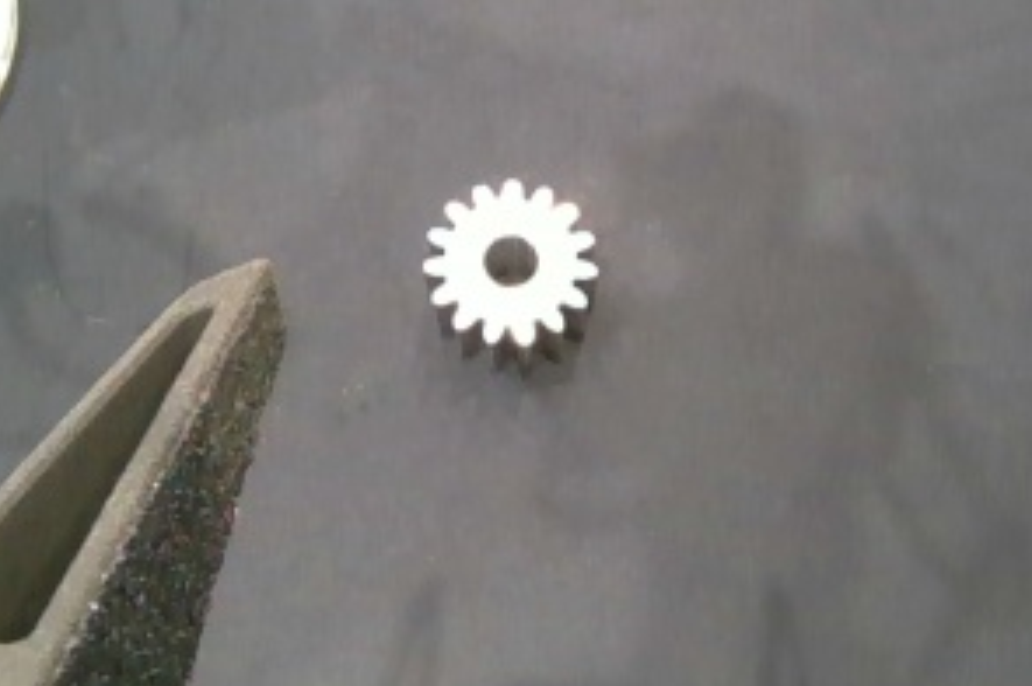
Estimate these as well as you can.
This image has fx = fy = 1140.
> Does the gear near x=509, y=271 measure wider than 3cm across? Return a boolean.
True
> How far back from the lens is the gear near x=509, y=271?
0.345m.
